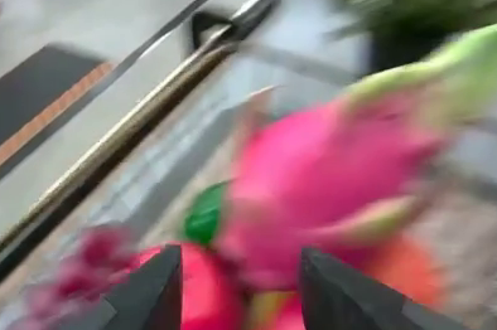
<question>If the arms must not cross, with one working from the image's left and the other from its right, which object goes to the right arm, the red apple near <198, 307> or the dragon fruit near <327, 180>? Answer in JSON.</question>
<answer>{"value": "the dragon fruit"}</answer>
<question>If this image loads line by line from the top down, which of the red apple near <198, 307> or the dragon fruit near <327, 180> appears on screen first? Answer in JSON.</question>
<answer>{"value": "the dragon fruit"}</answer>
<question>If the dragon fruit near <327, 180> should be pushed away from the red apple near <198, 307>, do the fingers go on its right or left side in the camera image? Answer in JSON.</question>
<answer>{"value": "left"}</answer>
